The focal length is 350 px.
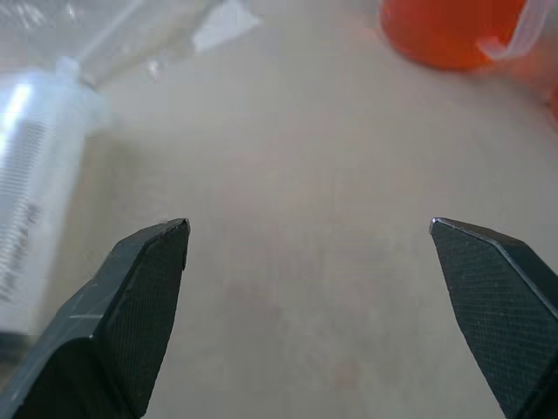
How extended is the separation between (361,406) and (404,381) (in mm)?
16

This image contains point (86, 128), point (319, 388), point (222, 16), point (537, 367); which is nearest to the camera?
point (537, 367)

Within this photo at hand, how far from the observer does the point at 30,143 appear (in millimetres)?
145

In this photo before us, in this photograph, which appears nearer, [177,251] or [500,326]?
[500,326]

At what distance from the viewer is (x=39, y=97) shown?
15.5 centimetres

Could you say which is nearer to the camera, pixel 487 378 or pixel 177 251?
pixel 487 378

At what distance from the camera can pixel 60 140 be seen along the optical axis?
6.14 inches

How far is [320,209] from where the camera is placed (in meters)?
0.150

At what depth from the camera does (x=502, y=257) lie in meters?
0.071

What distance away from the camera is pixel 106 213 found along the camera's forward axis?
0.146 m

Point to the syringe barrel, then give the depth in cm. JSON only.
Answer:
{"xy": [30, 174], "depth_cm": 14.1}

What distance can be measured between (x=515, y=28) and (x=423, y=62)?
4.9 centimetres

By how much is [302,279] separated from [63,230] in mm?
94

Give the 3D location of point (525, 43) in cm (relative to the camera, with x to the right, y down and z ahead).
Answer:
(12.7, -8.7, 17.6)

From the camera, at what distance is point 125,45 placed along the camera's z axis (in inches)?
8.10

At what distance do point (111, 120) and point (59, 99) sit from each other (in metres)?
0.024

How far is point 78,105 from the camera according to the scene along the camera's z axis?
170mm

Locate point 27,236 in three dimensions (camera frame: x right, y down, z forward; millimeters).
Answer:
(-95, 9, 129)
